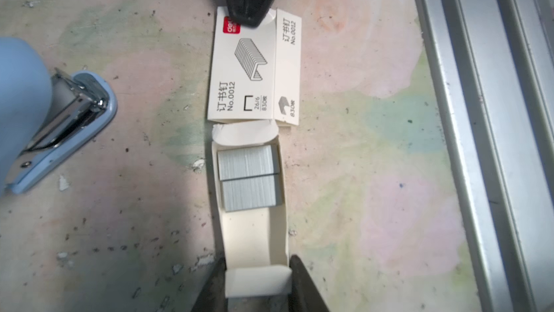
For someone looking through this camera's viewfinder, is the close pale-blue plastic stapler on their right or left?
=> left
On a round trip from its current spot to the close pale-blue plastic stapler and back, does the gripper's return leg head left in the camera view?
=> no
